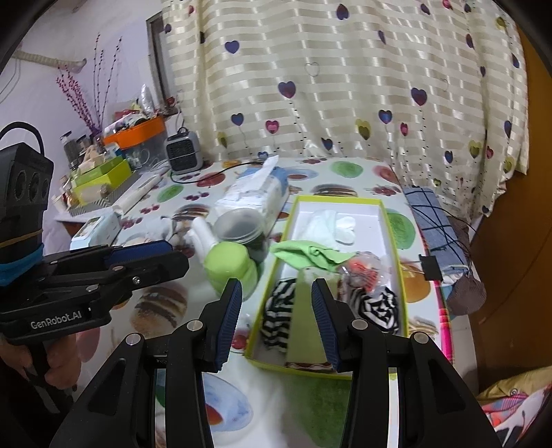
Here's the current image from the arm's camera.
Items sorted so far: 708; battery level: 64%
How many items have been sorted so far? So far, 708 items have been sorted.
Please determine whether the spot at (431, 220) is closer to the camera than the green cloth at (310, 253). no
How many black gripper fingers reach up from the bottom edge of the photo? Two fingers
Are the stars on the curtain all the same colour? They're hearts, in several colours.
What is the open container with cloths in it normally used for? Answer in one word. Storage
